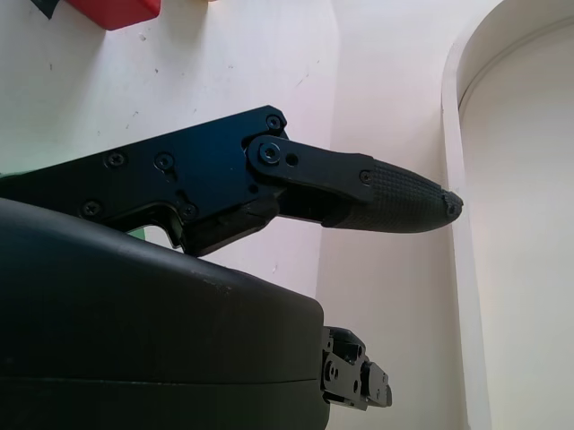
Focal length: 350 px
The estimated depth of point (304, 24) from the camera is 0.67 metres.
The estimated depth of point (36, 60) from the camera is 0.20 metres.
The estimated depth of point (226, 65) from the camera is 0.40 metres.
The estimated depth of point (398, 13) from the camera is 1.10 metres.
The estimated depth of point (19, 105) from the camera is 0.19 metres.
The estimated depth of point (430, 360) from the camera is 0.71 metres.
From the viewpoint of this photo, point (399, 292) is 0.77 metres away.
